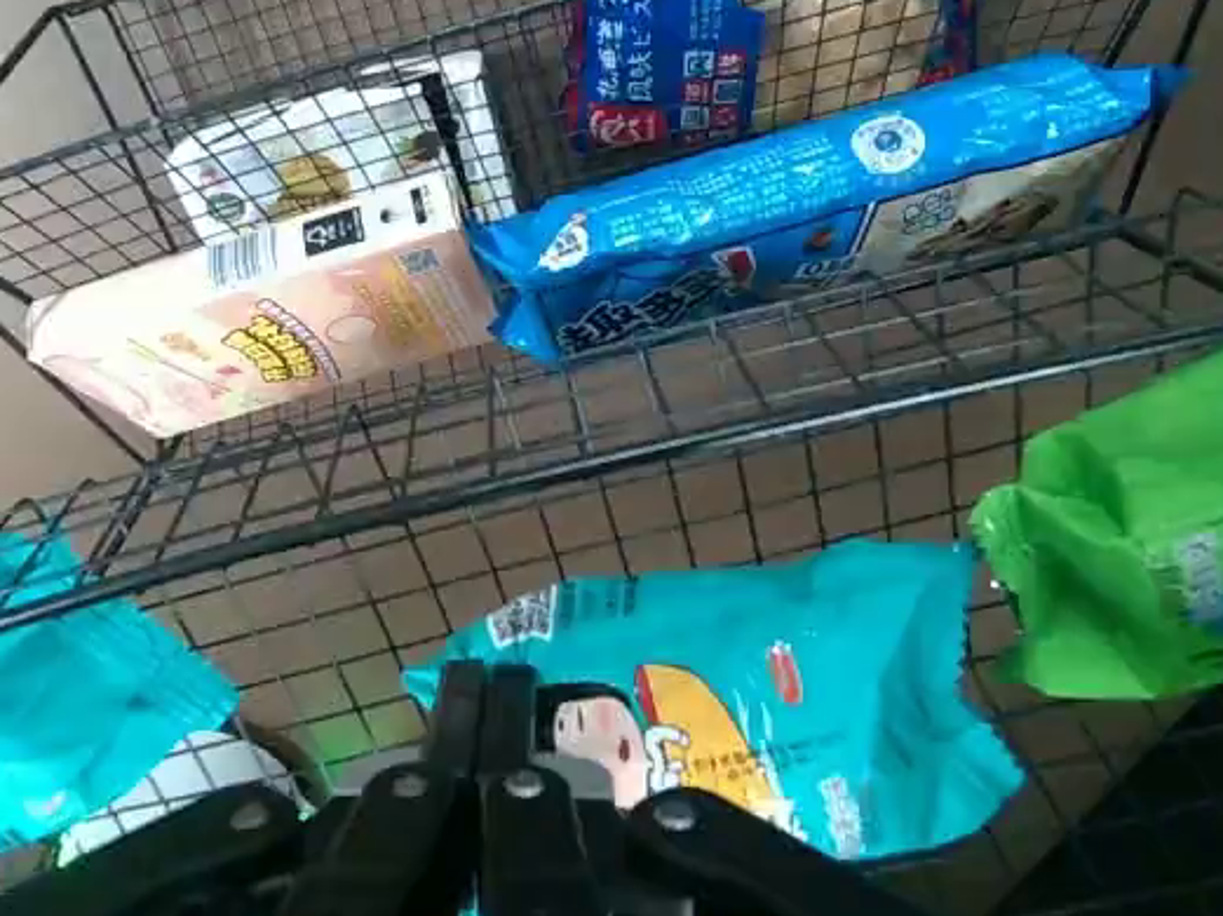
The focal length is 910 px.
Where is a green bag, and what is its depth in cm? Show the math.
Location: (1151, 550)
Endpoints: (1122, 397), (1195, 692)
Apparent span = √((1195 − 1122)² + (692 − 397)²) = 304 px
Physical span ≈ 4.7 cm
Distance from the camera = focal length × physical span ÷ apparent span = 910 × 4.7 ÷ 304 = 14.1 cm
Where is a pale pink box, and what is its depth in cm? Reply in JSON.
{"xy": [261, 322], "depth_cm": 31.6}
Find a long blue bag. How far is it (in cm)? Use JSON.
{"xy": [822, 198], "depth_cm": 29.2}
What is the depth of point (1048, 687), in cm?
15.1
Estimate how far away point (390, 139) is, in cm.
41.4
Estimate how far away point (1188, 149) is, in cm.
48.6
